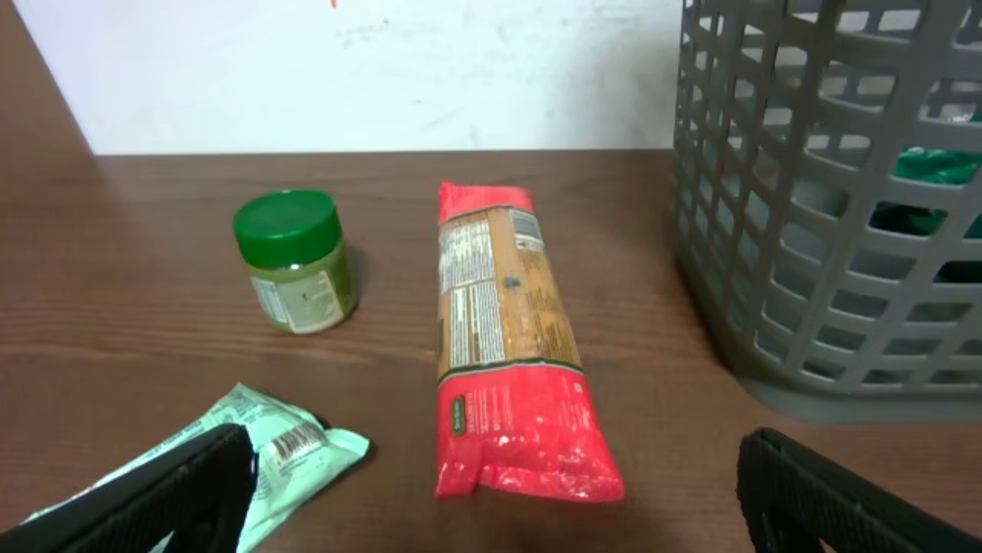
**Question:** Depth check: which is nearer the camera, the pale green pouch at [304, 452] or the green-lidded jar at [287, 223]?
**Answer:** the pale green pouch

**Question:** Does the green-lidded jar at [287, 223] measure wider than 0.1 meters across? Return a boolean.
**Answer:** false

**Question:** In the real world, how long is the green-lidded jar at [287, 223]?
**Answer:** 0.101 meters

